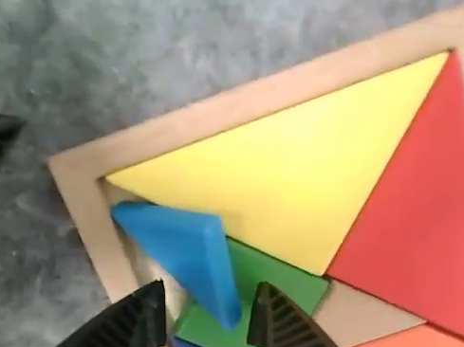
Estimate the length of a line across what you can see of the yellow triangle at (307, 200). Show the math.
True span ≈ 4.6 cm
Endpoints: (275, 114), (330, 262)
Span in pixels = sqrt((330 - 275)^2 + (262 - 114)^2) = 158 px
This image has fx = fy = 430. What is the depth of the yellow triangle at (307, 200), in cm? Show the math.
Depth = focal length * true span / span in pixels = 430 * 4.6 / 158 = 12.5 cm
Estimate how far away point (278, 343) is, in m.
0.098
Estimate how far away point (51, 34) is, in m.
0.118
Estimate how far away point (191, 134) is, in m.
0.119
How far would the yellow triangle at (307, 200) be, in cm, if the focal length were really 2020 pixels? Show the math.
Depth = focal length * true span / span in pixels = 2020 * 4.6 / 158 = 58.8 cm
